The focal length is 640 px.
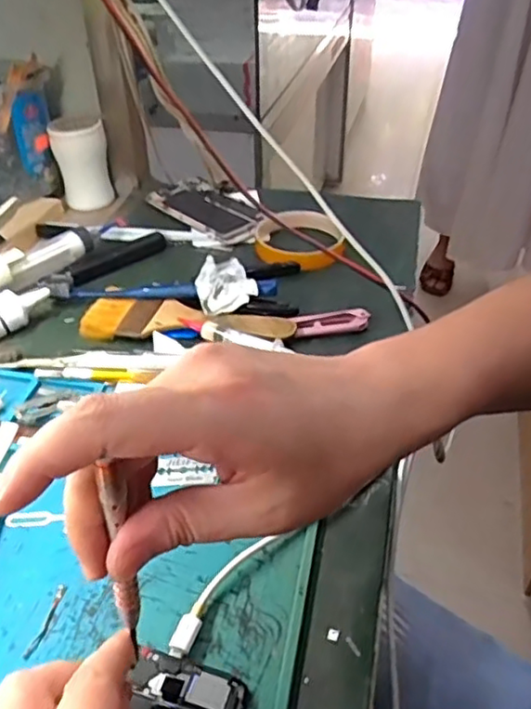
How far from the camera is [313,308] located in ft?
1.712

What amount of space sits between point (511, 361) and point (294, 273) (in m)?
0.292

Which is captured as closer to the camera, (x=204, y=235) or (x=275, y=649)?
(x=275, y=649)

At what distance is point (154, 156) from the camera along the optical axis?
67.2 cm

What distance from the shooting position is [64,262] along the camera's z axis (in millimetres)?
545

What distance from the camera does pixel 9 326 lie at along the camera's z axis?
47.6cm

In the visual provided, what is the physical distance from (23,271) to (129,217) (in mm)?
146

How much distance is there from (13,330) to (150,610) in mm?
265

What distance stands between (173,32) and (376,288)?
942 millimetres

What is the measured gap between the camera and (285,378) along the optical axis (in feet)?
0.722

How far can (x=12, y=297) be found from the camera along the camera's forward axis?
48.3cm

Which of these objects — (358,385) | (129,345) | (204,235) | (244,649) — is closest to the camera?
(358,385)

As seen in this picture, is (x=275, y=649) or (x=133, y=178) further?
(x=133, y=178)

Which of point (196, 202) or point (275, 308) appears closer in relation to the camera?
point (275, 308)

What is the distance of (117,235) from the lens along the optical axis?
1.974 ft

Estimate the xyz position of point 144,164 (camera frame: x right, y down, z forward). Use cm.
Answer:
(-13.1, -20.2, 68.3)

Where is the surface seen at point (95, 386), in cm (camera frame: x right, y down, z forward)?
(-11.8, 2.2, 43.6)

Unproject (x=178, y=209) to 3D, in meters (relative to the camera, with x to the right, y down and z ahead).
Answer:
(-0.089, -0.147, 0.650)

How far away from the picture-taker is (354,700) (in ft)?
0.898

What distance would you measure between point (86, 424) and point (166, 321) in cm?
29.9

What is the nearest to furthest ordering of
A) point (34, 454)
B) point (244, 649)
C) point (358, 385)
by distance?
1. point (34, 454)
2. point (358, 385)
3. point (244, 649)

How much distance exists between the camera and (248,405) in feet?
0.674

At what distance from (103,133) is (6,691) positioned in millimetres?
542
